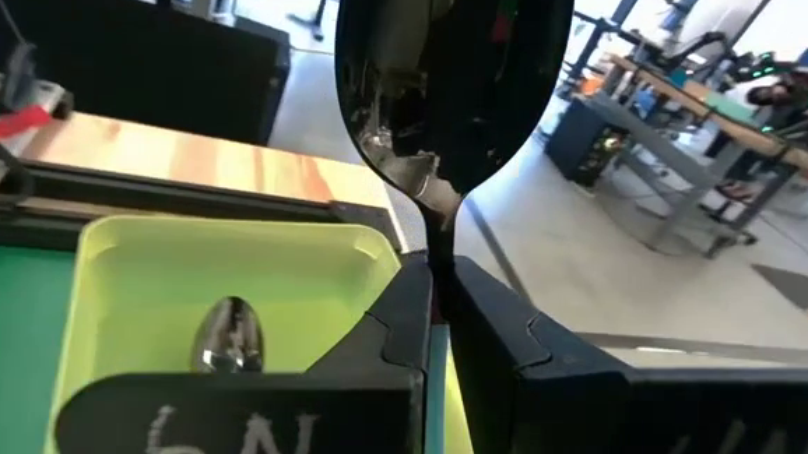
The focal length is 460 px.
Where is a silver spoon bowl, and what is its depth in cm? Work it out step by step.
Pixel: (228, 334)
Opposite edges: (196, 334), (262, 334)
Size in the image = 262 - 196 = 66 px
Real size ≈ 3.8 cm
Depth = focal length * real size / size in the image = 460 * 3.8 / 66 = 26.5 cm
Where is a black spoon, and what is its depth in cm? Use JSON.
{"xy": [457, 67], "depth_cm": 9.6}
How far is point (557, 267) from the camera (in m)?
2.18
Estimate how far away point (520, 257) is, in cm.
215.0
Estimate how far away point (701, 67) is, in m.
3.24
